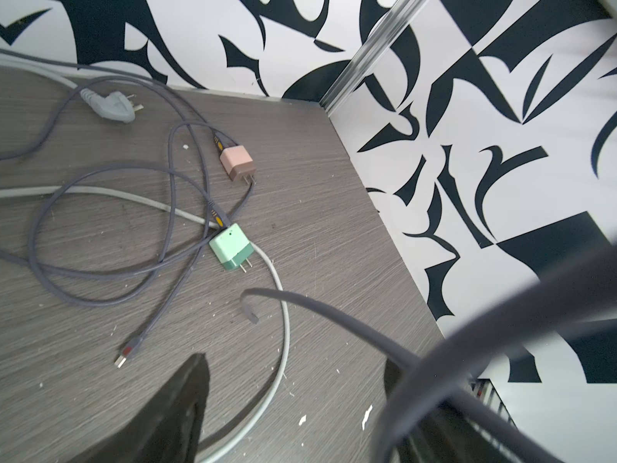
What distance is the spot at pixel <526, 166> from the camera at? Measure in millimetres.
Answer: 485 mm
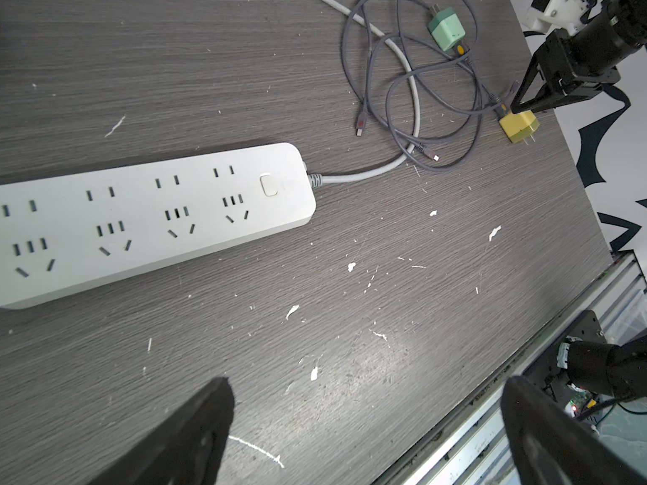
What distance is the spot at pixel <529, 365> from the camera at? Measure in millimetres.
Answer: 355 mm
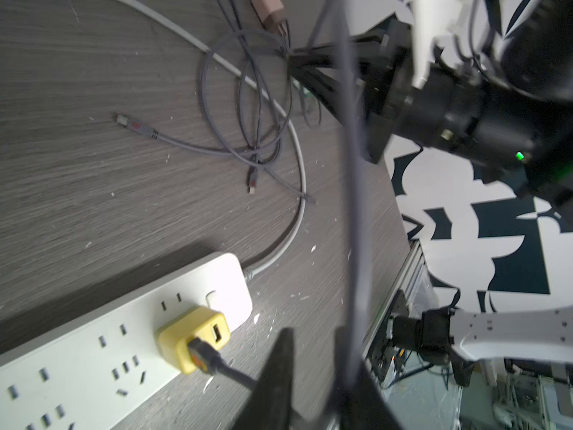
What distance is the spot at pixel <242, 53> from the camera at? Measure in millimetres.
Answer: 335 mm
